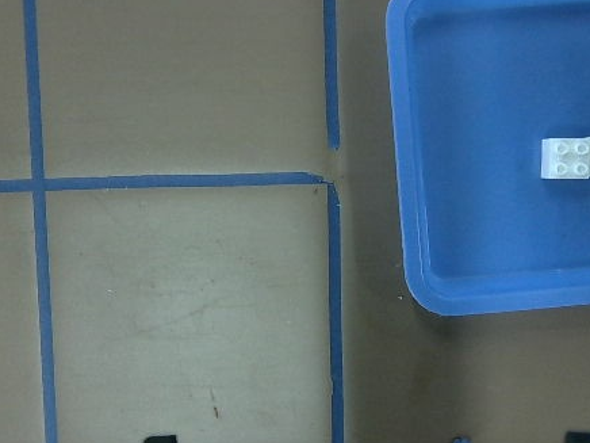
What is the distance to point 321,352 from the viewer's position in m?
0.525

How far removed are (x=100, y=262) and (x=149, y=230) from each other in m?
0.048

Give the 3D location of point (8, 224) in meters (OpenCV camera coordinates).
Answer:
(-0.233, 0.002, 0.524)

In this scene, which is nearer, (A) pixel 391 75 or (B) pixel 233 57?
(A) pixel 391 75

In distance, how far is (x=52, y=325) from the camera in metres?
0.530

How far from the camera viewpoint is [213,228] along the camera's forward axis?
0.520m

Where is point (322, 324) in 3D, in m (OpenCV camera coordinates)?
(0.023, 0.086, 0.523)

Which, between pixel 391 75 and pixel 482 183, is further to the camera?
pixel 482 183

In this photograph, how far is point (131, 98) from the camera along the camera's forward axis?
51.3 cm

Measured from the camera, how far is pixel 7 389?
0.536 metres

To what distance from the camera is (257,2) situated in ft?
1.652

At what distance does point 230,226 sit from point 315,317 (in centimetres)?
10.3

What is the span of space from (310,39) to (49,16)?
0.687ft

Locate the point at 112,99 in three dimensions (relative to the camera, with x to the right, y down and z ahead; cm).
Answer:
(-14.7, -9.8, 51.4)

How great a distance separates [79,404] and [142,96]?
10.26 inches

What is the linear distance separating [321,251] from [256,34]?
0.601ft

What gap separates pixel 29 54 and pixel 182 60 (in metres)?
0.122

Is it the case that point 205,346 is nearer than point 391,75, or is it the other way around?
point 391,75

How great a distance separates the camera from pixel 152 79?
51.1 centimetres

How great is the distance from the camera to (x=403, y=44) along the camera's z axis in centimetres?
47.2

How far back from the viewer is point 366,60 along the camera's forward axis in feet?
1.654
